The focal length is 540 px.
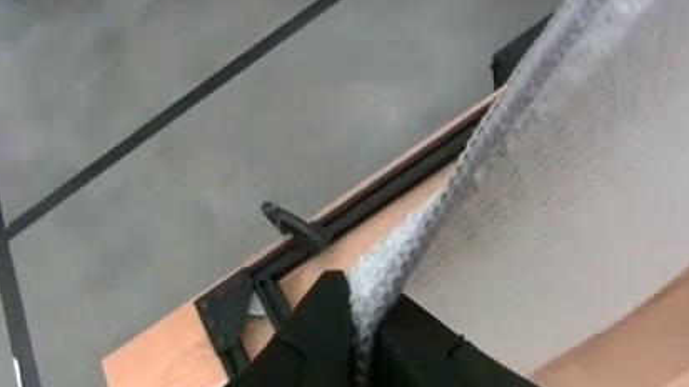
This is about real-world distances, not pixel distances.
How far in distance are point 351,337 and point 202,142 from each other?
5.881ft

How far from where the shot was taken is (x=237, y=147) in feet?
5.726

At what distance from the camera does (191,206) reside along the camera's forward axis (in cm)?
168.2

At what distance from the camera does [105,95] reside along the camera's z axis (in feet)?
6.758

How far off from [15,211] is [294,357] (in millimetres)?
2185

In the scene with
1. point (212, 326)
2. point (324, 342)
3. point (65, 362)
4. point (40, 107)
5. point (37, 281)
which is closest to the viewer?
point (324, 342)

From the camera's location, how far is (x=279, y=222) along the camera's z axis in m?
0.495

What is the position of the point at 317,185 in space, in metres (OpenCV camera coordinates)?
(-0.082, -0.021, 1.592)

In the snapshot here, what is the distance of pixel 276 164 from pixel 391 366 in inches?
63.55

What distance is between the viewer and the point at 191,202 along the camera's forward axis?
1690mm

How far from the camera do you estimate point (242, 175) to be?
168.2 cm

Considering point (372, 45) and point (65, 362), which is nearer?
point (65, 362)

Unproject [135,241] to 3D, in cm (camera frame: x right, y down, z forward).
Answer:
(-66.8, 15.2, 167.2)

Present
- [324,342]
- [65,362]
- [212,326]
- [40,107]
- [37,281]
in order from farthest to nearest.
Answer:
[40,107] > [37,281] > [65,362] > [212,326] > [324,342]

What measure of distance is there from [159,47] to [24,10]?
3.264 feet

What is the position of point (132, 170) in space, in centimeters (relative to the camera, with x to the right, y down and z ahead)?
(-73.7, -7.8, 182.3)

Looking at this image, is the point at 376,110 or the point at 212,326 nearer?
the point at 212,326

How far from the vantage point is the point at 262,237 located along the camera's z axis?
1.558m

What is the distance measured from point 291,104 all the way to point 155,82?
1.997 ft

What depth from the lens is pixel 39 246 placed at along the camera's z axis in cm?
177.6

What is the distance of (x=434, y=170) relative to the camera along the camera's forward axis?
50.3 centimetres

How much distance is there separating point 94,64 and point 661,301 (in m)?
2.262
